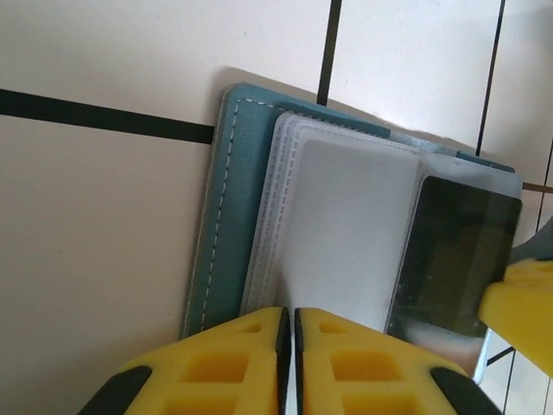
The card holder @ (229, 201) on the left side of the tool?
Yep.
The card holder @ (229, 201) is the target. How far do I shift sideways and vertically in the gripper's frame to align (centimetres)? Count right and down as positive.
(-1.3, -3.1)
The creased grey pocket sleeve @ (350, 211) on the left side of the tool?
Nope.
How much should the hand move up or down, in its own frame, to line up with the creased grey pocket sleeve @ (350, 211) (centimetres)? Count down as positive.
-2.0
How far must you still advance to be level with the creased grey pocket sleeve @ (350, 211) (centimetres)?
2.0
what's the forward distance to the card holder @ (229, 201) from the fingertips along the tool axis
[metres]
0.006
